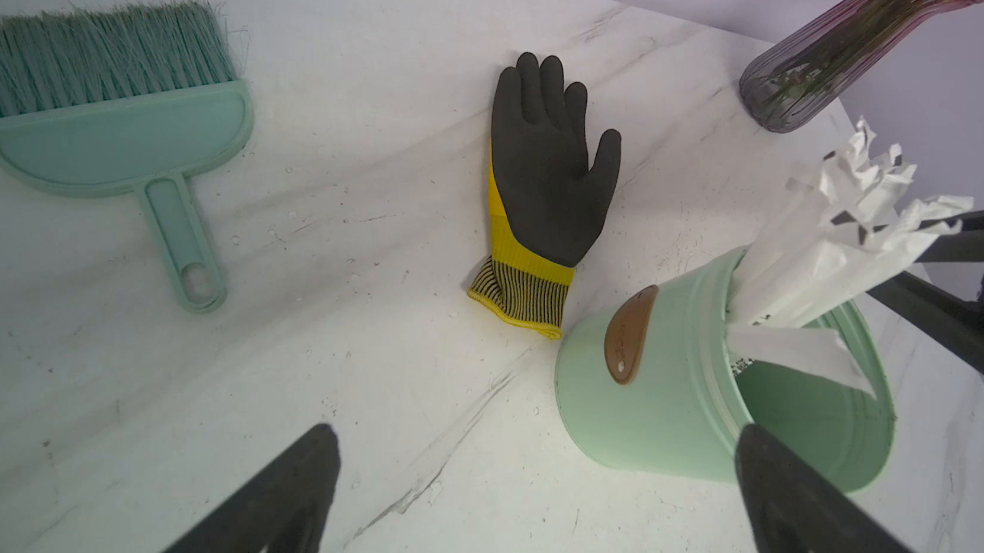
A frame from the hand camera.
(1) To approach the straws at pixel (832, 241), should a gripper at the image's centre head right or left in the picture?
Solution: right
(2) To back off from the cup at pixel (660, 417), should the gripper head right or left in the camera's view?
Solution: left
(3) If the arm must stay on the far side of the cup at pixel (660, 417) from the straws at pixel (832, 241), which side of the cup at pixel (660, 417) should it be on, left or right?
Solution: left
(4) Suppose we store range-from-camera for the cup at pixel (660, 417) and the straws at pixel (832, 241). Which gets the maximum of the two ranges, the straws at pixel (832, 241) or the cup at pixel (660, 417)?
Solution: the cup
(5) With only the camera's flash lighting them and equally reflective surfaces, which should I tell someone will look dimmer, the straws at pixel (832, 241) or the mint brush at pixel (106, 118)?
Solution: the mint brush
